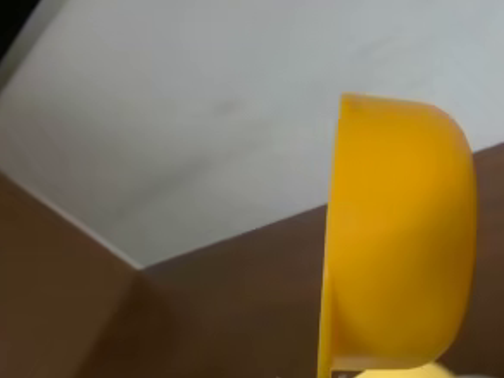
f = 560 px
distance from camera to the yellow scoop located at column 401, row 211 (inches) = 3.7
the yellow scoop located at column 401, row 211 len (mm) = 49
